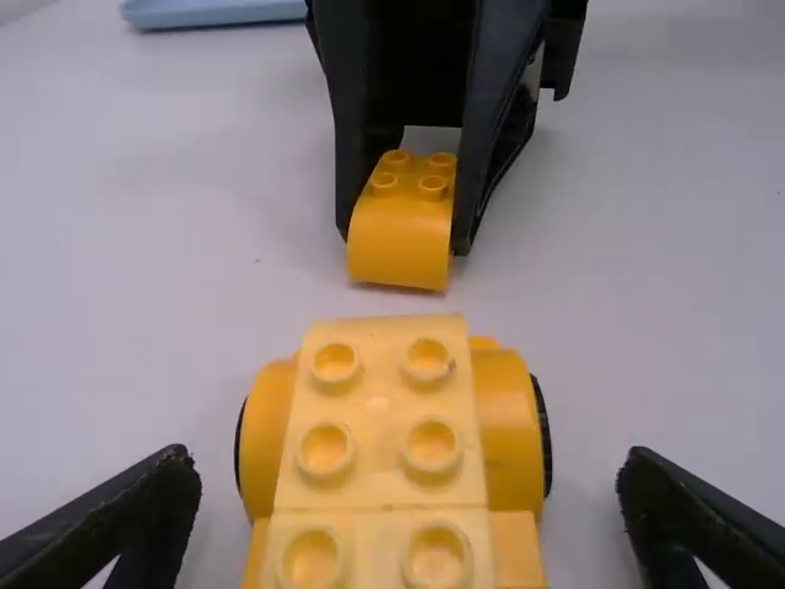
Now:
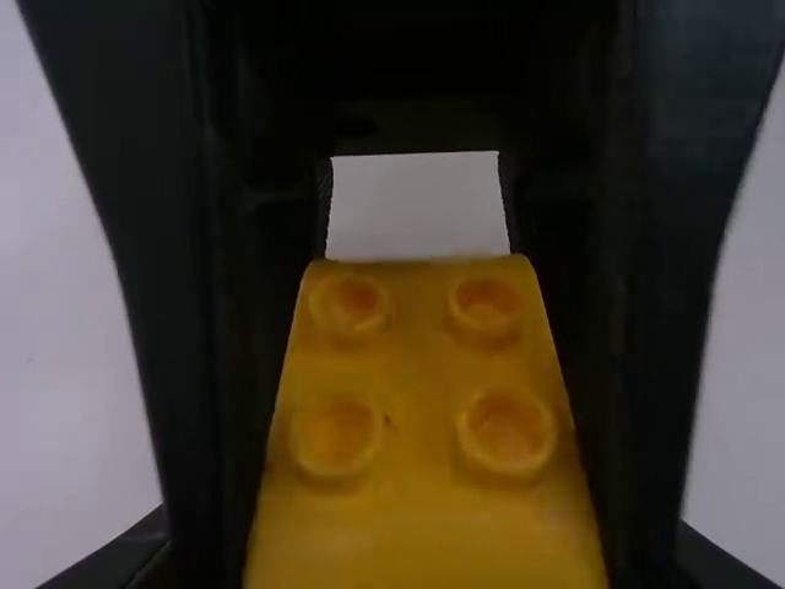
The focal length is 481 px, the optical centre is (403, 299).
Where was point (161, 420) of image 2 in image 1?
moved
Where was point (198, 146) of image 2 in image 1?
moved
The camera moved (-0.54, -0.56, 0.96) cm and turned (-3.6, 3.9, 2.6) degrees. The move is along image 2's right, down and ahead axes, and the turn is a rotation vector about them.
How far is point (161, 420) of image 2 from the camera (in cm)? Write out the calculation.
Same point in image 1: it moved, so can't triangulate
Depth ≈ 4.3 cm
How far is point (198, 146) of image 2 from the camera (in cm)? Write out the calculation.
Same point in image 1: it moved, so can't triangulate
Depth ≈ 4.0 cm
